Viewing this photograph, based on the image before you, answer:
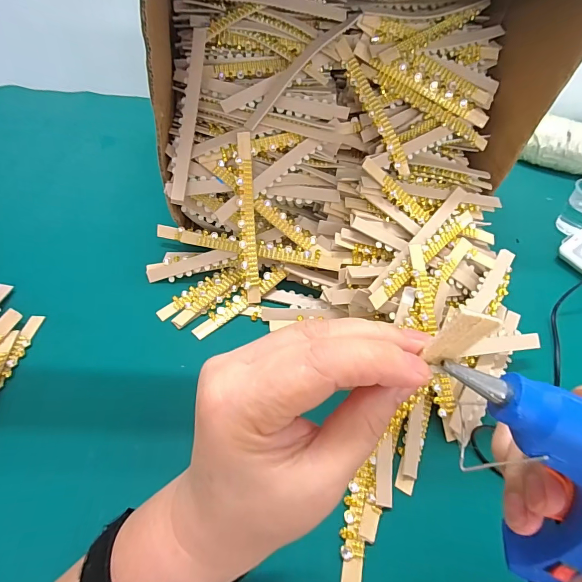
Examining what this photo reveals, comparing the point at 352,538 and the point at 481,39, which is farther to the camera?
the point at 481,39

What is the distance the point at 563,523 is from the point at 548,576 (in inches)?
1.22

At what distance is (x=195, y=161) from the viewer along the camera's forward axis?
42.5cm

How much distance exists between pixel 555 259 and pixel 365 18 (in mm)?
439

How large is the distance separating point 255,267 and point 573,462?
0.345 meters

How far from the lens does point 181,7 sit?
450 mm

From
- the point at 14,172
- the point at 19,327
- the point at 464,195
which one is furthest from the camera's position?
the point at 14,172

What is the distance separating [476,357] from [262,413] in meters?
0.354

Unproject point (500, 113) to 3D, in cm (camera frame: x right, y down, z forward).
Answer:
(28.5, -24.2, 49.6)

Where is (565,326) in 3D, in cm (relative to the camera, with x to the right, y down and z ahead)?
(37.5, 4.8, 50.8)

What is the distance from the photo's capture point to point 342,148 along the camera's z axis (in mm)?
486

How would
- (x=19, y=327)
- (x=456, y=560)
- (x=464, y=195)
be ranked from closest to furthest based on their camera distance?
(x=456, y=560), (x=19, y=327), (x=464, y=195)

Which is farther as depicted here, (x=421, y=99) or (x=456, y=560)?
(x=421, y=99)

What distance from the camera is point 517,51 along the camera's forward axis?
0.461 meters

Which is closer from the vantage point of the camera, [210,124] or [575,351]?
[210,124]

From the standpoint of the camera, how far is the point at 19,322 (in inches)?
15.83

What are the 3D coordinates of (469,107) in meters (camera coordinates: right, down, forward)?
(0.239, -0.245, 0.485)

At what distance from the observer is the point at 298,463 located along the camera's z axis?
0.426 ft

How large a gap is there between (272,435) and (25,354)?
0.386 m

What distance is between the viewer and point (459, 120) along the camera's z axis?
0.491m

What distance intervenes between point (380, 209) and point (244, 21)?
28.0cm

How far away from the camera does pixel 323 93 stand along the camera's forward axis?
1.607ft

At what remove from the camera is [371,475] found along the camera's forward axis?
33.6cm
